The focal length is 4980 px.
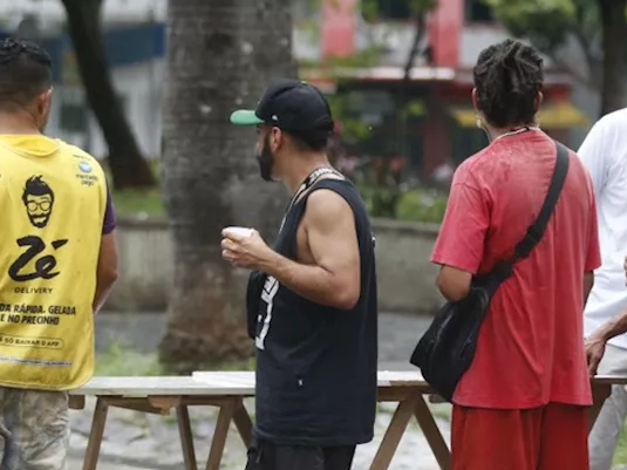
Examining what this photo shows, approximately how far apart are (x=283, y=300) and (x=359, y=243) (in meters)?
0.28

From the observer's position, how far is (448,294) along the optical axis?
14282 millimetres

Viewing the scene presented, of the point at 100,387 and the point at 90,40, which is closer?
the point at 100,387

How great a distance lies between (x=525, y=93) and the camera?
14514 mm

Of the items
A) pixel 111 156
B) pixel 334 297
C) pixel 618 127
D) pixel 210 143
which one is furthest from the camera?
pixel 111 156

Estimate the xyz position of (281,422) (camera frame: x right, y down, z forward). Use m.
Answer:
(-0.09, 0.54, 14.32)

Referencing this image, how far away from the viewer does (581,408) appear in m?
14.7

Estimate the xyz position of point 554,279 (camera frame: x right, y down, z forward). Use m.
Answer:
(0.70, 0.13, 14.46)

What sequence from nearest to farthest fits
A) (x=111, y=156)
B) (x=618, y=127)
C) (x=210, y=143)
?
(x=618, y=127), (x=210, y=143), (x=111, y=156)

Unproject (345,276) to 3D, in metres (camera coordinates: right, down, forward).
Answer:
(0.09, 0.12, 14.06)

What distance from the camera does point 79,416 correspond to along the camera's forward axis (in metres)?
30.6

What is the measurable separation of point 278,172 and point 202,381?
37.4 inches

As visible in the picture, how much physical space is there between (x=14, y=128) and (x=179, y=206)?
1659 centimetres

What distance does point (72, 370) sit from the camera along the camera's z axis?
14.6 m

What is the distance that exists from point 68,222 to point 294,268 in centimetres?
85

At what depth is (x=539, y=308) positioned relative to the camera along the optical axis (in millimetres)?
14431

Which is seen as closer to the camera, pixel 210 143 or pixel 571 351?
pixel 571 351

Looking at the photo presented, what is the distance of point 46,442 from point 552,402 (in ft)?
4.97

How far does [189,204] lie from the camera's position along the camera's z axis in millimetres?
31101

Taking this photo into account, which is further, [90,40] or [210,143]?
[90,40]

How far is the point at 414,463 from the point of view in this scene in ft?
87.7

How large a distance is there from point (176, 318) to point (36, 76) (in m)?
16.8

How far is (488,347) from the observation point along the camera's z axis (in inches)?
567
